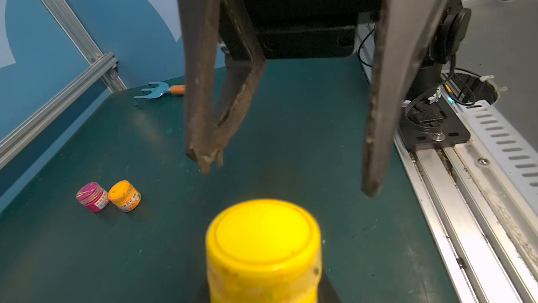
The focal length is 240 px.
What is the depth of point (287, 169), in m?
0.33
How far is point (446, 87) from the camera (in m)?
0.35
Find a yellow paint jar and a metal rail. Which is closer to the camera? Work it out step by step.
Yellow paint jar: pixel (263, 236), depth ≈ 6.6 cm
Metal rail: pixel (60, 103), depth ≈ 53.3 cm
Depths: 6.6 < 53.3
Closer: yellow paint jar
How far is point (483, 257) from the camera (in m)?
0.21
